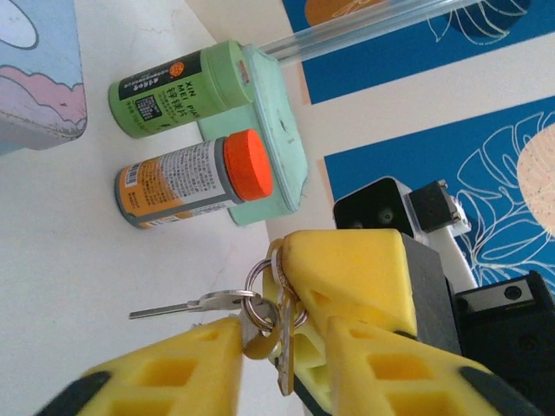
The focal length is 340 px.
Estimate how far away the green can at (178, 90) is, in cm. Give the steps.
Real size ≈ 11.3 cm
Opposite edges: (113, 113), (247, 68)
Apparent size = √((247 - 113)² + (113 - 68)²) = 141 px
Distance = focal length · real size / apparent size = 340 · 11.3 / 141 = 27.2 cm
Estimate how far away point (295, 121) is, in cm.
64.6
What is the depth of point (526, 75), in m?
0.604
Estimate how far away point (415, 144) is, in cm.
64.4
